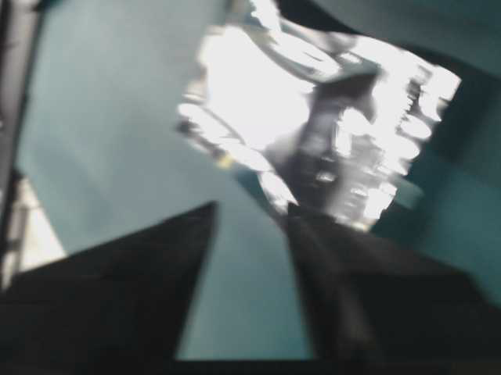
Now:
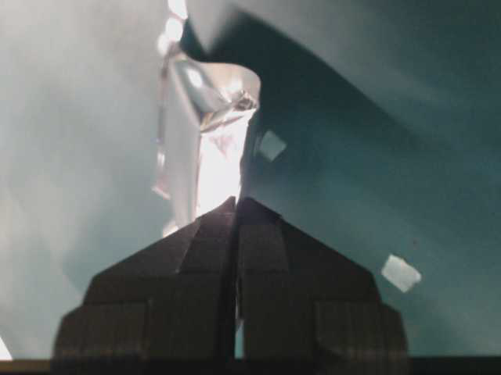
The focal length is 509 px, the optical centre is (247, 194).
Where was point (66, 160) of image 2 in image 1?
[146, 166]
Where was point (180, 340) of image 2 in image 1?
on the gripper
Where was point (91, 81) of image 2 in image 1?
[159, 96]
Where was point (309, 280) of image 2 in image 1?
on the gripper
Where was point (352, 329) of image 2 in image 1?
on the gripper
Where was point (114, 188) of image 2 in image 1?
[181, 180]
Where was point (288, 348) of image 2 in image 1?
on the gripper
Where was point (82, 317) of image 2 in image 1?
on the gripper
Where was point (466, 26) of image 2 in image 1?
out of view
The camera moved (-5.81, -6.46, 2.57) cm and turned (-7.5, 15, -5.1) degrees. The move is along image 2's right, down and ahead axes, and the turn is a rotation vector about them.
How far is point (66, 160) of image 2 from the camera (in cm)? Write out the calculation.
In image 1: (146, 166)
Lens distortion: small
Corrected for the turn = (146, 166) rotated by (7.5, -15, 5.1) degrees = (-1, 76)
Parallax in y = 76 - 160 = -84 px
Pixels from centre = 76 - 194 = -118 px
Depth = (focal length · move down - pixels from centre · move ahead) / parallax = (509 · (-6.46) - (-118) · 2.57) / (-84) = (-3288.14 - (-303.26)) / (-84) = -2984.88 / (-84) = 35.5 cm
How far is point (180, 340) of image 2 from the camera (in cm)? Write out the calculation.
In image 1: it moves with the camera, so can't triangulate
Depth by eye ≈ 7.8 cm
